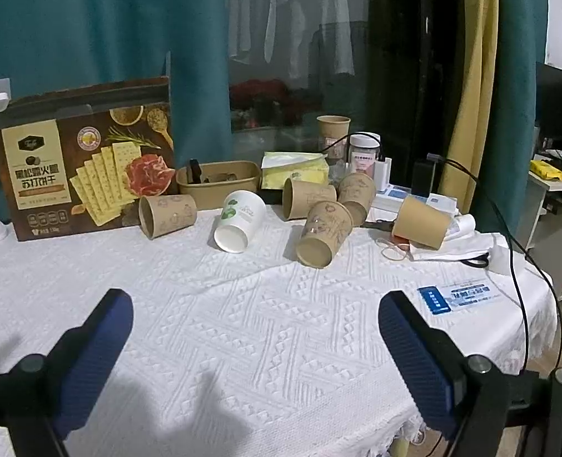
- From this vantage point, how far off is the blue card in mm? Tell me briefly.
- Measured from the camera, the blue card is 424 mm away.
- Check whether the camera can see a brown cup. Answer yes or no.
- yes
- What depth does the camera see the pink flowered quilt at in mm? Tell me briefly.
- I can't see the pink flowered quilt here.
